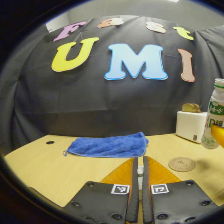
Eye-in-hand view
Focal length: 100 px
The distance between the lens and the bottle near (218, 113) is 12 cm.
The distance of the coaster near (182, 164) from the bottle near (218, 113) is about 22 cm.
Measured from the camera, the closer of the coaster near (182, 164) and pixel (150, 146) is the coaster near (182, 164).
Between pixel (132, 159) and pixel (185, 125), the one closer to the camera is pixel (132, 159).
